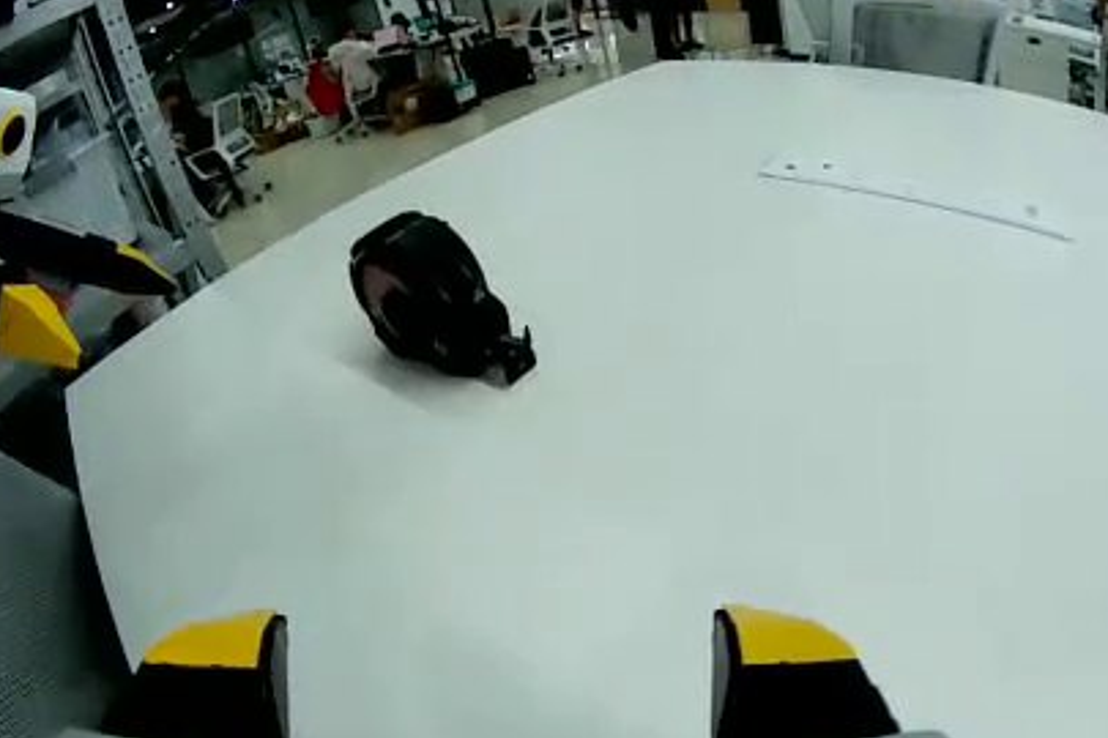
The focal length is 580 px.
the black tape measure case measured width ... 101mm
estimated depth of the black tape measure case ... 310mm
